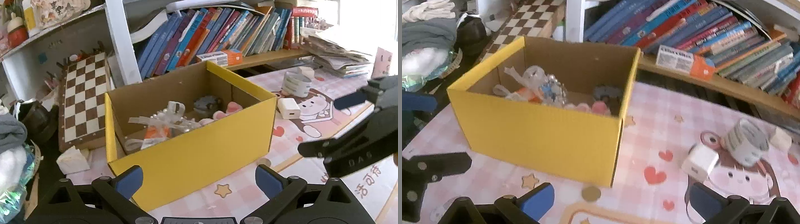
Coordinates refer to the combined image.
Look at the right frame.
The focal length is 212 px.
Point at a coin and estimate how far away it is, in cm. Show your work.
Location: (591, 194)
Endpoints: (581, 194), (601, 194)
Span in pixels = 601 − 581 = 20 px
Actual span ≈ 2.6 cm
Depth = focal length × actual span / span in pixels = 212 × 2.6 / 20 = 27.6 cm
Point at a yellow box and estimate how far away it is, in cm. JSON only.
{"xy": [543, 132], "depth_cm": 22.3}
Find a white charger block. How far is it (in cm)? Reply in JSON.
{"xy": [700, 162], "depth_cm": 29.6}
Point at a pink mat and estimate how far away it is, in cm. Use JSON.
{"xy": [655, 214], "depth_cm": 25.6}
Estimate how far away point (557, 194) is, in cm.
25.8
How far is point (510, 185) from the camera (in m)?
0.255
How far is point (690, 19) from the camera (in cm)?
45.2
